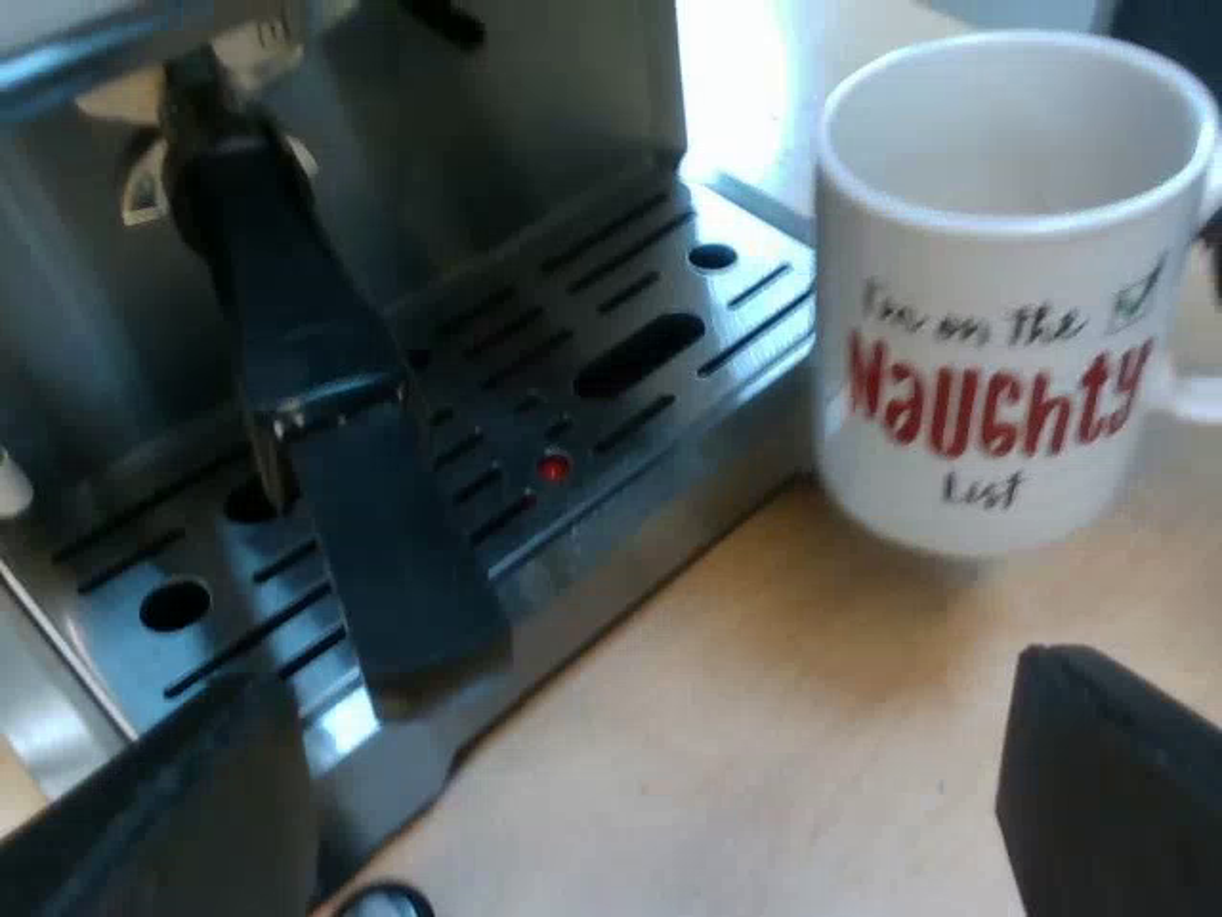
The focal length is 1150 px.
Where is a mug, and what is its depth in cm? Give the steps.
Location: (993, 304)
Opposite edges: (818, 288), (1175, 301)
Size in pixels = sqrt((1175 - 818)^2 + (301 - 288)^2) = 357 px
Physical size: about 7.6 cm
Depth = focal length * physical size / size in pixels = 1150 * 7.6 / 357 = 24.5 cm
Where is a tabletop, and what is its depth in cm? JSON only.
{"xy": [764, 688], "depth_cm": 37.0}
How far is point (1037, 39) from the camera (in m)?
0.265
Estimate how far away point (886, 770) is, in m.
0.351
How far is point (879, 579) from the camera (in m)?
0.399
